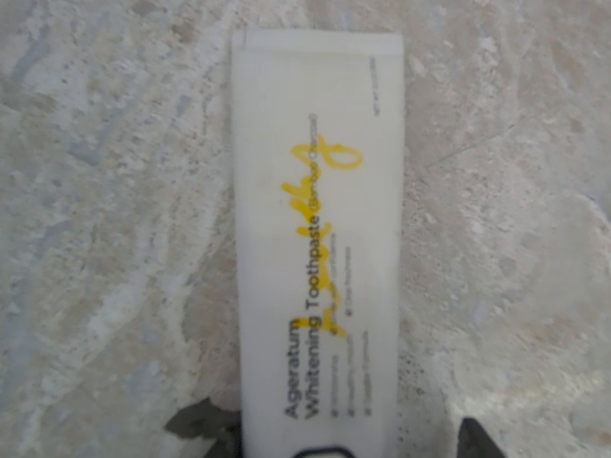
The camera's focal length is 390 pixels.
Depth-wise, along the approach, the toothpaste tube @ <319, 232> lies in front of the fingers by 1.3 cm.
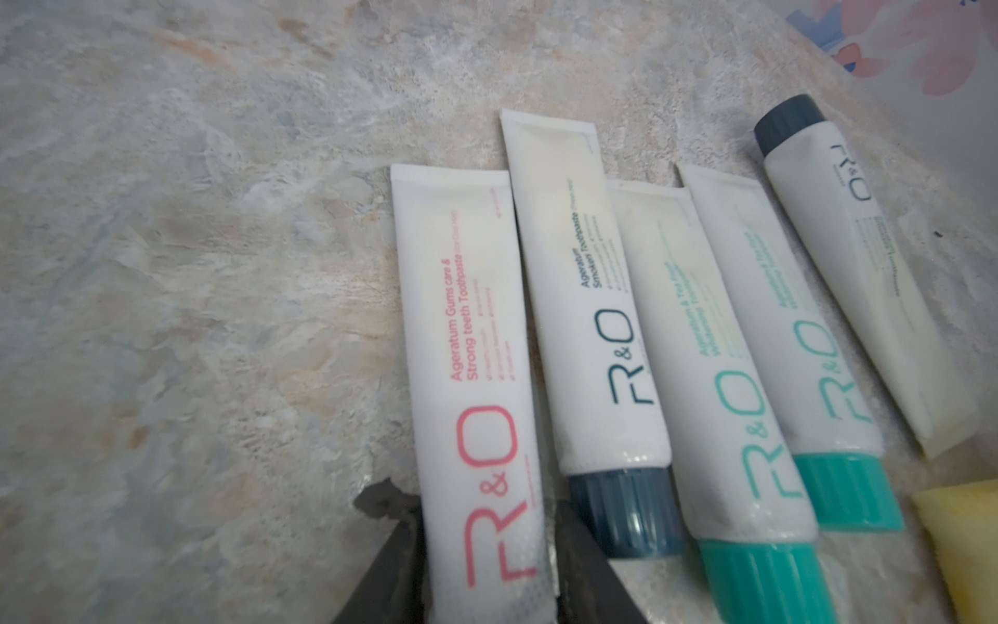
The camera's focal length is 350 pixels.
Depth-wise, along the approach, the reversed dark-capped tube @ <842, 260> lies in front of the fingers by 9.9 cm.
